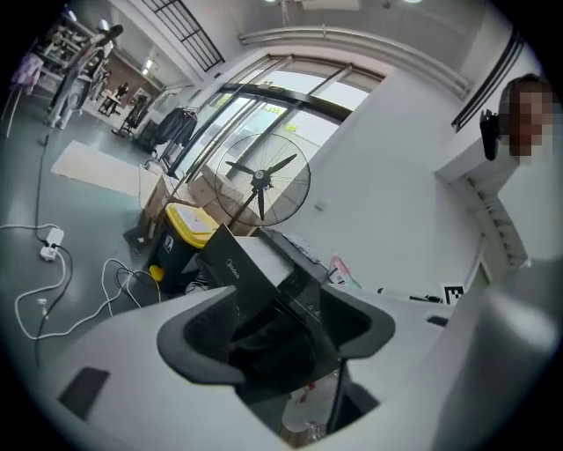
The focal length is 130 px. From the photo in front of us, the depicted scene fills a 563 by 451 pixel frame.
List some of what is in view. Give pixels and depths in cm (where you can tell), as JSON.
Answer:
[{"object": "windows", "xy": [273, 101]}, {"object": "fan", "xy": [261, 181], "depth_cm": 99.3}]

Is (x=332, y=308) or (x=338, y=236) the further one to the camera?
(x=338, y=236)

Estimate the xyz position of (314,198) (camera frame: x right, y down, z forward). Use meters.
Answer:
(0.334, -0.243, 1.218)

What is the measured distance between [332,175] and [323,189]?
0.175 m

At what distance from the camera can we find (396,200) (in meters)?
1.013

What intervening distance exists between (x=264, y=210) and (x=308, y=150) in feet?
4.014

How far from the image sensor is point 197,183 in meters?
1.354

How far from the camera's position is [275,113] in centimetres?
193.9

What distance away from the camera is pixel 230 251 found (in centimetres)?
27.7

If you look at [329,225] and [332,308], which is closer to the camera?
[332,308]

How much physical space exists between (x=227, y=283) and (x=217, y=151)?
2.556 metres

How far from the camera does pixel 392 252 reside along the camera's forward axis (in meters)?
0.963

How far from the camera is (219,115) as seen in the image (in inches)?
90.33

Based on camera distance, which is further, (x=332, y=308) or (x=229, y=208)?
(x=229, y=208)

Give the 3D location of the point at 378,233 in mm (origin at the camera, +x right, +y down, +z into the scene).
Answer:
(889, 86, 1021)

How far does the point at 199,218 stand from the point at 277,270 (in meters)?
0.722

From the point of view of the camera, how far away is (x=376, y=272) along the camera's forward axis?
97.6cm

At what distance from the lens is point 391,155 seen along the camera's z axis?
3.510ft
